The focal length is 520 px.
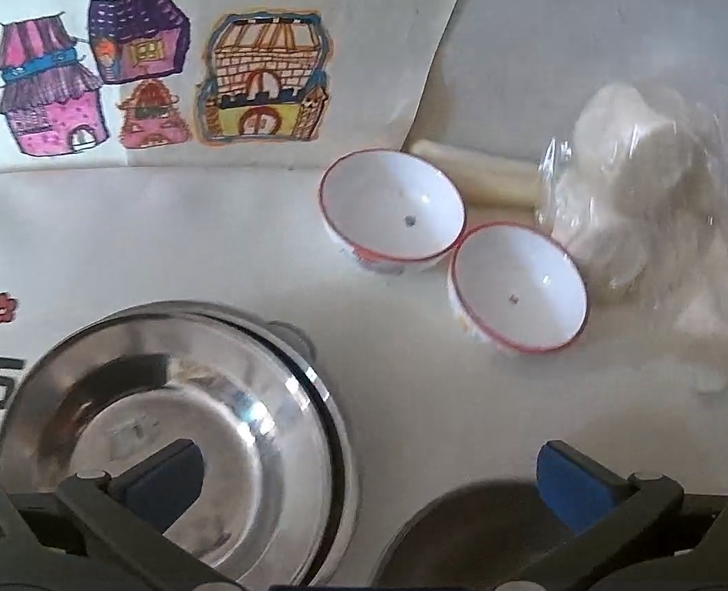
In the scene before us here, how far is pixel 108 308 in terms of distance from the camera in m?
0.276

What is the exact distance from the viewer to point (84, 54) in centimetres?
25.6

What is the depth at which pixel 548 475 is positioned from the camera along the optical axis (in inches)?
4.96

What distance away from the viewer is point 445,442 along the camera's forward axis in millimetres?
272

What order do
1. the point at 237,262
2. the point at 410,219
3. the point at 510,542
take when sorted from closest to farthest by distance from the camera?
the point at 510,542 → the point at 237,262 → the point at 410,219

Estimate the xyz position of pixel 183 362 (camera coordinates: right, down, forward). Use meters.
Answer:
(-0.091, 0.033, 0.249)

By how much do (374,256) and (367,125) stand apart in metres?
0.105

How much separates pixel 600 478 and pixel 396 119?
0.284m

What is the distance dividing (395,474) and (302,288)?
0.398 ft

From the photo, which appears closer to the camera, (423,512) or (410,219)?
(423,512)

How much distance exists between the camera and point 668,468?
282 millimetres

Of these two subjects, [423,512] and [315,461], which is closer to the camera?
[423,512]

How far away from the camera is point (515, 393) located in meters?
0.295

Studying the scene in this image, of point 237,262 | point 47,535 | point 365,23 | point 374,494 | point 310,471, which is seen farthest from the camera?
point 237,262

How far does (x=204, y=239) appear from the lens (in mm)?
313

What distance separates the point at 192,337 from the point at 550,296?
21.6 centimetres

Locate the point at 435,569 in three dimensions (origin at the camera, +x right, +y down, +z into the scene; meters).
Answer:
(0.029, 0.112, 0.189)

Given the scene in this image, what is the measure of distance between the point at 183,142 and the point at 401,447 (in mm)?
241

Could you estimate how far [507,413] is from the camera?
0.287 meters

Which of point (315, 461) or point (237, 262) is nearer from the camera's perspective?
point (315, 461)

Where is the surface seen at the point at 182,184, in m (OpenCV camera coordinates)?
(-0.123, -0.076, 0.331)

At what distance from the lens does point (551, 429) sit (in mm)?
285

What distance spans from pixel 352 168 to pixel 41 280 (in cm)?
21.0
